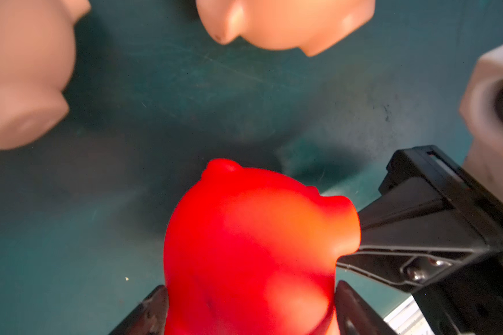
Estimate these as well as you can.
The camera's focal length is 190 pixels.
how far r the fingers from the peach piggy bank at column 258, row 237
a) 26 mm
b) 37 mm
=> a
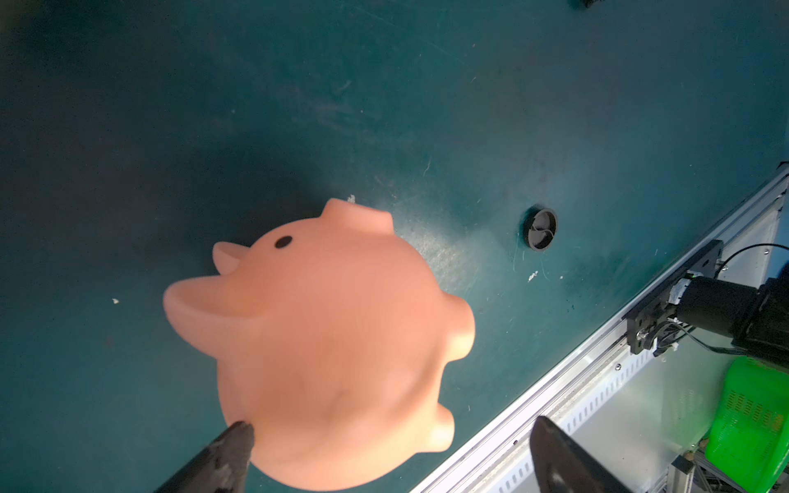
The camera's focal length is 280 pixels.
how far r the fingers from the piggy bank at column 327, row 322
a) 18 mm
b) 36 mm
c) 74 mm
d) 9 mm
=> b
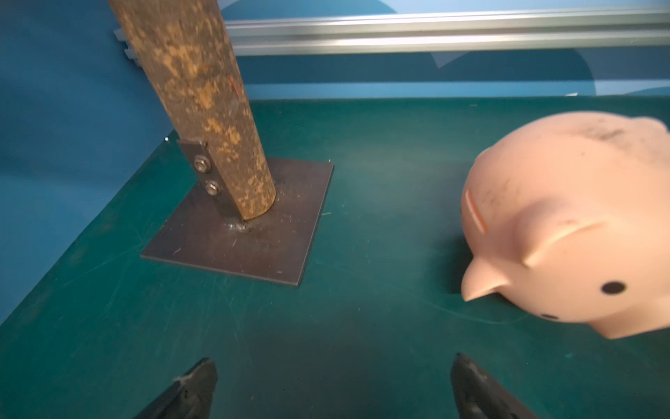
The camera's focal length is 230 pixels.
how far r the fingers from the peach piggy bank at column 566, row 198
a) 84 mm
b) 165 mm
c) 60 mm
d) 118 mm
=> d
